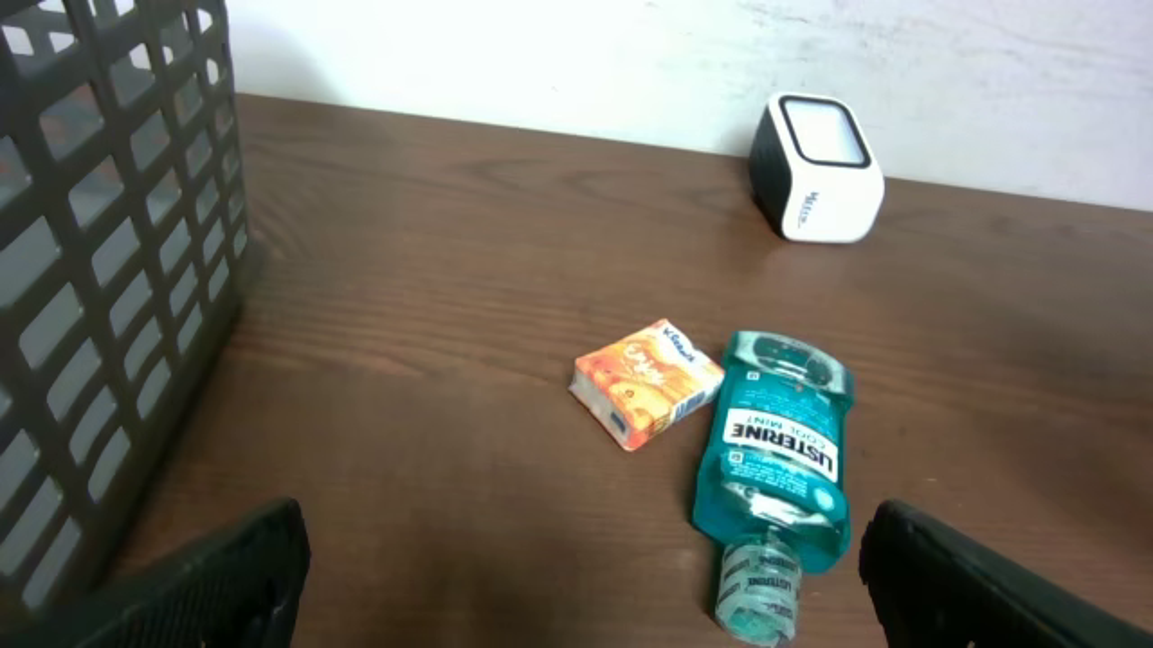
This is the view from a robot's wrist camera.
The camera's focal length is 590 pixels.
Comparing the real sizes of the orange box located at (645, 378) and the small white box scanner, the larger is the small white box scanner.
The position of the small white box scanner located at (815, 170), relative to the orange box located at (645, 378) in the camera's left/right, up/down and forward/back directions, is 6.1 inches right, 6.1 inches up and 6.1 inches forward.
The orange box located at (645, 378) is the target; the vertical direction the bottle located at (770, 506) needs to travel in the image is up.
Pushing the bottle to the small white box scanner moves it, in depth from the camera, farther
